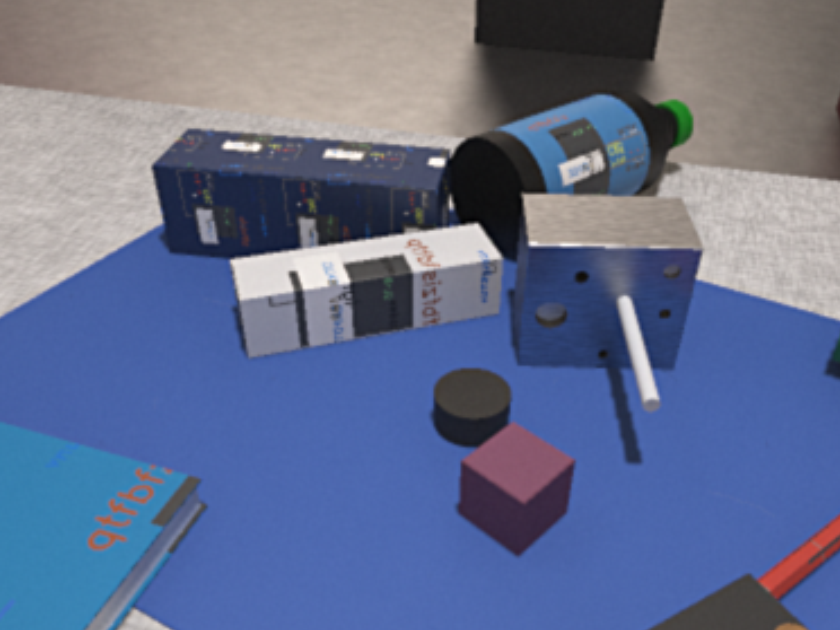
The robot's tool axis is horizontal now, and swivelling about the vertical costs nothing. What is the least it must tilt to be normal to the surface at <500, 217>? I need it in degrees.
0
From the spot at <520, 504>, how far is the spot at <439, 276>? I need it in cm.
15
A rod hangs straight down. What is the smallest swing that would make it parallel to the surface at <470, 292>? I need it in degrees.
0
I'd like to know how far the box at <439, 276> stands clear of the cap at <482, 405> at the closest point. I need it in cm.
6
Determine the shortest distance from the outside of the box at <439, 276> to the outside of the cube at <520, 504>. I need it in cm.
11
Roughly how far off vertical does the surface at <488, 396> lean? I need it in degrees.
90
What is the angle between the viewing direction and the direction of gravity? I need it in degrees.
55
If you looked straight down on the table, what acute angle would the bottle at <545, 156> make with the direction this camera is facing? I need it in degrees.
51
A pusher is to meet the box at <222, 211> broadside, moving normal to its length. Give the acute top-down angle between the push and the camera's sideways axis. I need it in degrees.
80
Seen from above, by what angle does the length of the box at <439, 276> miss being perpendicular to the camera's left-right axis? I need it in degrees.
73
